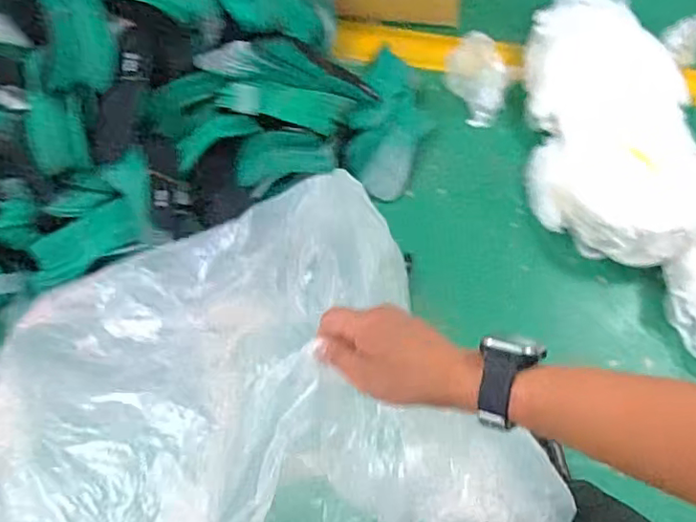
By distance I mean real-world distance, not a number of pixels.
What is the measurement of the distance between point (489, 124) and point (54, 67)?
0.995 metres

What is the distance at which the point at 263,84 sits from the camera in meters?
1.465

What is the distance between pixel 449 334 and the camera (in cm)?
141.7

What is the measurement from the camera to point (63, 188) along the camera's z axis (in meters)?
1.423

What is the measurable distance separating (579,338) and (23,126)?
1.328 metres

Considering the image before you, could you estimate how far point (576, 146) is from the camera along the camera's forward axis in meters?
1.474

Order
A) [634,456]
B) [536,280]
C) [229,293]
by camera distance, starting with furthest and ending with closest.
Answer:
[536,280]
[229,293]
[634,456]

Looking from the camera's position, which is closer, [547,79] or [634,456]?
[634,456]

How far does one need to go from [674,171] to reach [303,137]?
0.937 meters

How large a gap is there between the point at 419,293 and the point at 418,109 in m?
0.503

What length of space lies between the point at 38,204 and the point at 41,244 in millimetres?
88

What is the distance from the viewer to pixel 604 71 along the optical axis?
1490mm

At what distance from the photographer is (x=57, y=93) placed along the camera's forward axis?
4.565 feet

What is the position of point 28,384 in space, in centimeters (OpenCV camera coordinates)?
(-36.6, 14.8, 76.1)

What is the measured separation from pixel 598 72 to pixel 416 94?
0.494 meters

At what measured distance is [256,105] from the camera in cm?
146.6

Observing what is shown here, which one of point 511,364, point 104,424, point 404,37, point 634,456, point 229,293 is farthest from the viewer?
point 404,37

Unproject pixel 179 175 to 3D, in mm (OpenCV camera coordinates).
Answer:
(-362, -188, 1409)

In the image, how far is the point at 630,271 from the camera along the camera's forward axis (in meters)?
1.300

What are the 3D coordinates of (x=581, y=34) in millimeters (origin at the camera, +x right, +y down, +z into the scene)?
(620, -600, 1488)

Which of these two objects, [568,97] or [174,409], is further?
[568,97]

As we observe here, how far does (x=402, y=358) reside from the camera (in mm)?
384

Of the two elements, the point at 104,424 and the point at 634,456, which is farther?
the point at 104,424
